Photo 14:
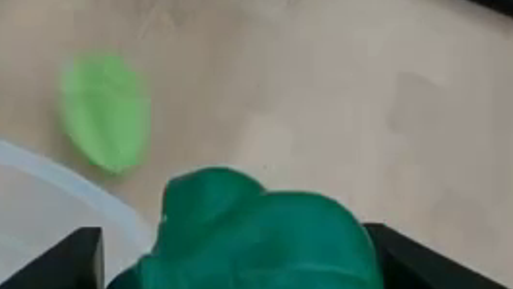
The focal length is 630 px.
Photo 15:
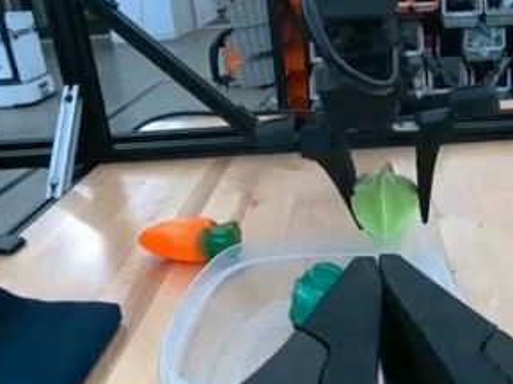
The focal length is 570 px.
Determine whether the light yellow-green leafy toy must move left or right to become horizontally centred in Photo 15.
Left
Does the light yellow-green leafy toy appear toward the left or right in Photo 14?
Left
